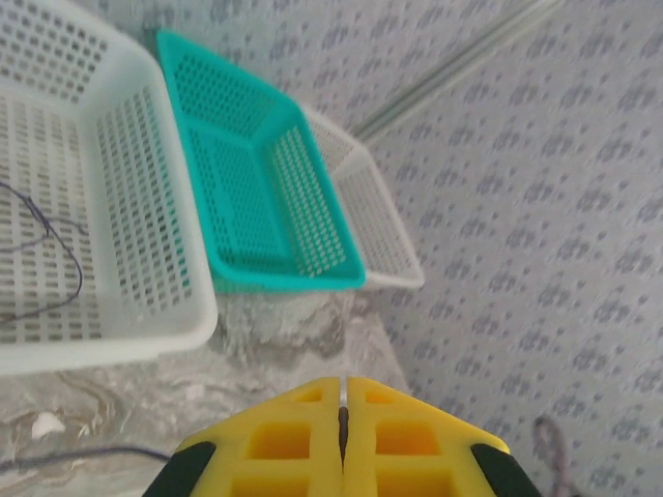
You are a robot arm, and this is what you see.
Identify the one closer to the camera: the point at (144,343) or the point at (470,327).
[1] the point at (470,327) [2] the point at (144,343)
2
What's the depth to the point at (210,403)?
[1] 20.4 cm [2] 9.9 cm [3] 4.8 cm [4] 41.8 cm
4
Of the two, the point at (136,223) and the point at (637,288), which is closest to the camera?
[1] the point at (136,223) [2] the point at (637,288)
1
Depth of the point at (539,107) from the viewer?
[1] 106.1 cm [2] 49.9 cm [3] 154.8 cm [4] 72.8 cm
4
